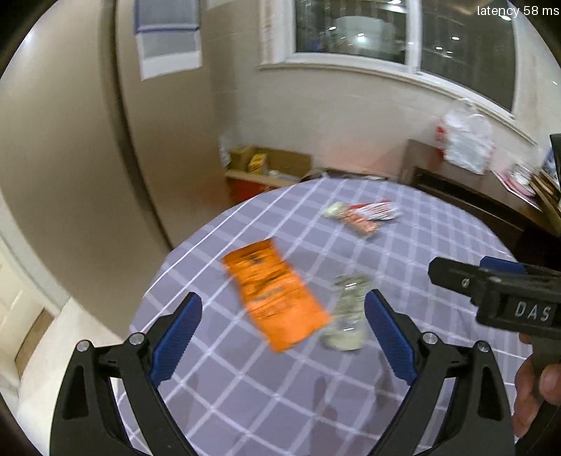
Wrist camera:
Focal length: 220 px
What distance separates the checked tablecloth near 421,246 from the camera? 0.240 m
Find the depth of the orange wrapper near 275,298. 0.188 m
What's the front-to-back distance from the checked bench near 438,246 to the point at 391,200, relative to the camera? 0.078 m
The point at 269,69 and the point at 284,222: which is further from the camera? The point at 269,69
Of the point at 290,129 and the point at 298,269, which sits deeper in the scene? The point at 290,129
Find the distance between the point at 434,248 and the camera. 0.237 m
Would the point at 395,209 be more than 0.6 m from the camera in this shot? No
